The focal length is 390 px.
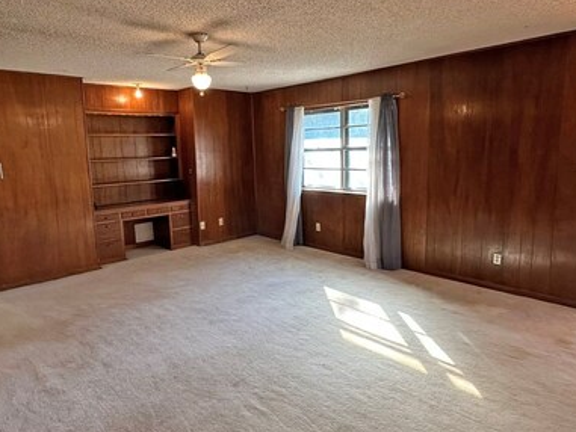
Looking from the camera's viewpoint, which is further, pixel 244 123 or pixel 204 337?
pixel 244 123

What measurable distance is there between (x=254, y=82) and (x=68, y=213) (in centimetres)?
295

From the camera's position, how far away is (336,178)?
18.5ft

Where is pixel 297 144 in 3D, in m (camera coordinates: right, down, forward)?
(0.13, -1.06, 5.69)

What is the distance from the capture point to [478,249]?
13.7 feet

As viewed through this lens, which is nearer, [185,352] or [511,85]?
[185,352]

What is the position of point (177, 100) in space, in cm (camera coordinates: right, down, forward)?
(-174, -182, 604)

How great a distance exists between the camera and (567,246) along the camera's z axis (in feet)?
11.8

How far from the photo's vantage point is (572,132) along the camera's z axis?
11.3ft

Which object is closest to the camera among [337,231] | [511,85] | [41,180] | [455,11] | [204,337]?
[455,11]

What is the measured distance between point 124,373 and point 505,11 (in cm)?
364

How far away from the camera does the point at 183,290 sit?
423 centimetres

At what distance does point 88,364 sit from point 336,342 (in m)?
1.81

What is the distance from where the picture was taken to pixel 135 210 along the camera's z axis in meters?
5.56

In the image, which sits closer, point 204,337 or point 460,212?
point 204,337

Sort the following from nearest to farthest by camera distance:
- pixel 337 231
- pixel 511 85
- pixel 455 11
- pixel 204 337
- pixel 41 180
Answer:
pixel 455 11 → pixel 204 337 → pixel 511 85 → pixel 41 180 → pixel 337 231

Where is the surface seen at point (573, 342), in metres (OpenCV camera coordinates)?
(2.12, 0.93, 3.00)

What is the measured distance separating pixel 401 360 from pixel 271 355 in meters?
0.92

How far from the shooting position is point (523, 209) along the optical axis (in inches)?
150

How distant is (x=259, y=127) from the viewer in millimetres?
6431

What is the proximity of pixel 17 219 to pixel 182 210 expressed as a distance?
7.13 feet

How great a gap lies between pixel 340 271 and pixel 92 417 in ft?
10.2

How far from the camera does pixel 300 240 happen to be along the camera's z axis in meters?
6.02
